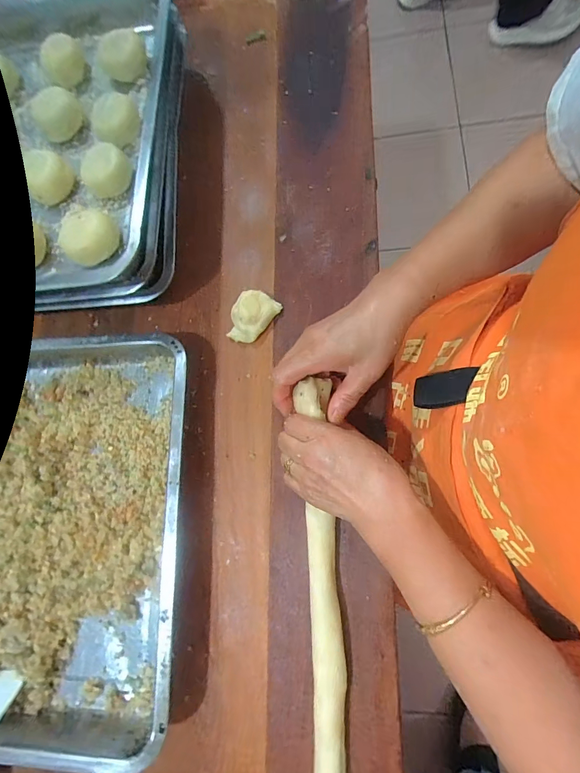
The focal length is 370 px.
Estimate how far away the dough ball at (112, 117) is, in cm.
41.6
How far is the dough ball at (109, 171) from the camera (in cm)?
40.0
